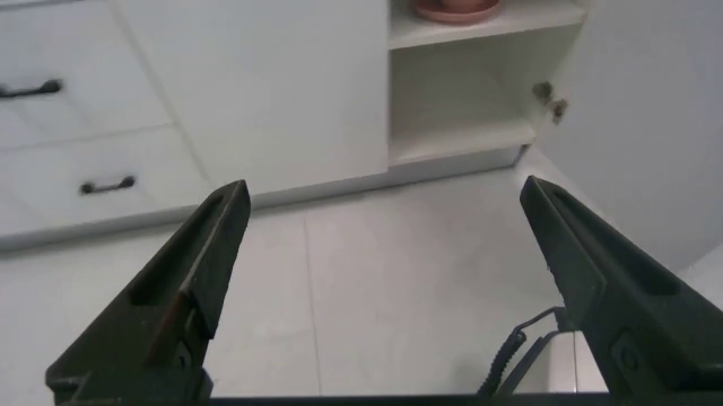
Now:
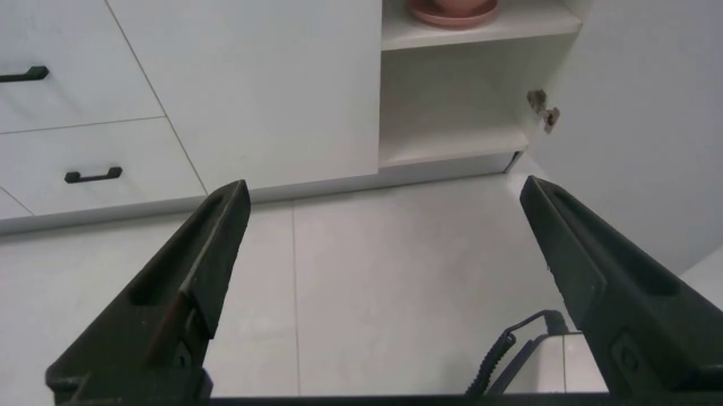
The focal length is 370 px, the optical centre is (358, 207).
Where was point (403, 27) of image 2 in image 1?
[409, 25]
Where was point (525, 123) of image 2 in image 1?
[532, 116]
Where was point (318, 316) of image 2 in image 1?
[333, 317]
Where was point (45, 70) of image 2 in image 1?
[61, 83]
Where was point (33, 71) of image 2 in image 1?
[48, 84]
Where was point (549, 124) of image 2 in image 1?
[557, 116]
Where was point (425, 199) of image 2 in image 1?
[435, 196]
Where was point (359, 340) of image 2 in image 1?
[376, 339]
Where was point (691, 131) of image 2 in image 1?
[704, 116]
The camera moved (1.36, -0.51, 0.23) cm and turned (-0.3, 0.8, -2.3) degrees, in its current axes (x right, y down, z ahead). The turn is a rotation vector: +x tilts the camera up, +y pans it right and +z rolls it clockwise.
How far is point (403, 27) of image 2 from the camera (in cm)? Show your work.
Match in image 1: (409, 25)
Lens distortion: small
With the camera's turn undone = (409, 25) rotated by (0.3, -0.8, 2.3) degrees = (411, 25)
Shift in x = 411 - 403 = 8 px, too small to triangulate
Depth ≈ 66.3 cm
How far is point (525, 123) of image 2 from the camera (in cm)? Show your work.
Match in image 1: (532, 116)
Lens distortion: small
With the camera's turn undone = (532, 116) rotated by (0.3, -0.8, 2.3) degrees = (529, 121)
Shift in x = 529 - 525 = 4 px, too small to triangulate
Depth ≈ 87.8 cm
